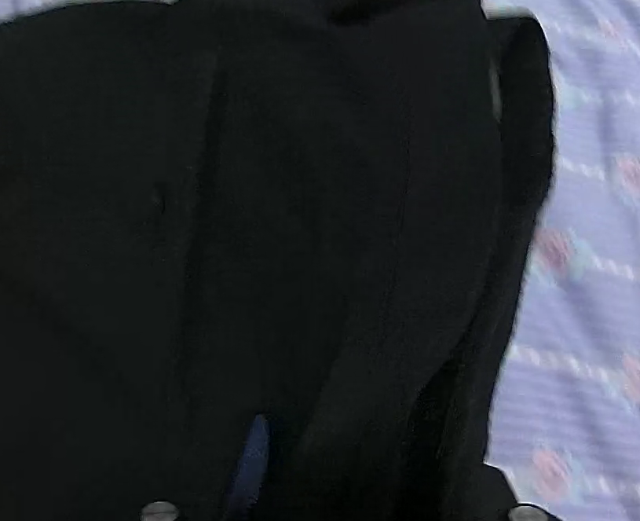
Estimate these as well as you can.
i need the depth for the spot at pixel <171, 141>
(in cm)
17.5 centimeters
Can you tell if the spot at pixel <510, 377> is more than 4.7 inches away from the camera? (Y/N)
Y
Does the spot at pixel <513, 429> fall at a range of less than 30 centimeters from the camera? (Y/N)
Y
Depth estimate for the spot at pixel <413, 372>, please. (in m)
0.112 meters
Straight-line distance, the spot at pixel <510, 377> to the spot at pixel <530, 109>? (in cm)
10.7 centimeters
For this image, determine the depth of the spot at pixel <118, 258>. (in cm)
16.7 centimeters
